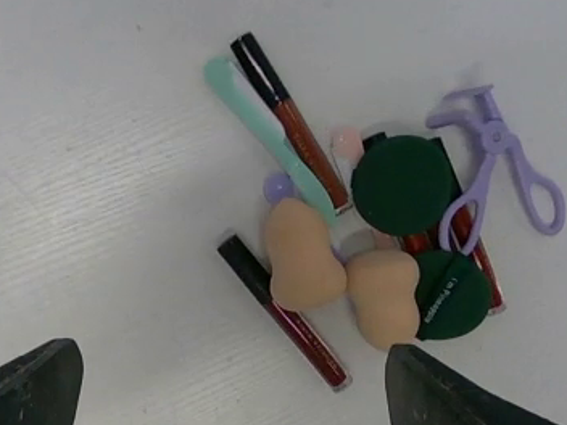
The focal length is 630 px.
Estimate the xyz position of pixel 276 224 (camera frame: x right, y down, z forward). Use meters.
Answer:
(-0.004, 0.006, 0.310)

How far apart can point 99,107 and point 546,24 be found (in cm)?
24.2

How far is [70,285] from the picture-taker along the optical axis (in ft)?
1.043

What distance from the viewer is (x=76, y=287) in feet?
1.045

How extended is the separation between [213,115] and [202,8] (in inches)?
2.05

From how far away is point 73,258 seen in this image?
0.318m

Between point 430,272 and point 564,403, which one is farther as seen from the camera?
point 564,403

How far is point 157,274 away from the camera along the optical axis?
12.81 inches

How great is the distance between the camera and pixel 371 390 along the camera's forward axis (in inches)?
13.69

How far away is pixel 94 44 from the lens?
0.317 meters

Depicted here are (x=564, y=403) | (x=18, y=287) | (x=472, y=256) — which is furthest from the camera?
(x=564, y=403)

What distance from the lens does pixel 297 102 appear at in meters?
0.335

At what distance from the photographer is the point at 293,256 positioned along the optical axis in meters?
0.305

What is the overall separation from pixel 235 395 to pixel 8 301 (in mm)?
129

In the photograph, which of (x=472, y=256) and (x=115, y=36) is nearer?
(x=115, y=36)

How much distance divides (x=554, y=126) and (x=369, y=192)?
0.116m

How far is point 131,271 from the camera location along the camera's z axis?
0.323 m

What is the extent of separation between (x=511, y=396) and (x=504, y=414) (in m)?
0.295

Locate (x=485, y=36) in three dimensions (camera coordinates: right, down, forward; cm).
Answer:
(10.7, -9.3, 35.1)

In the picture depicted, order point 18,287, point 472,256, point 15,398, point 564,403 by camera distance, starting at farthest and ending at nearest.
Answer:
point 564,403 → point 472,256 → point 18,287 → point 15,398

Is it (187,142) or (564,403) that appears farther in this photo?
(564,403)

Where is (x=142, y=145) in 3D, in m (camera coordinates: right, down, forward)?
(-0.072, -0.033, 0.322)

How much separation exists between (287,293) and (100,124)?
0.413 feet
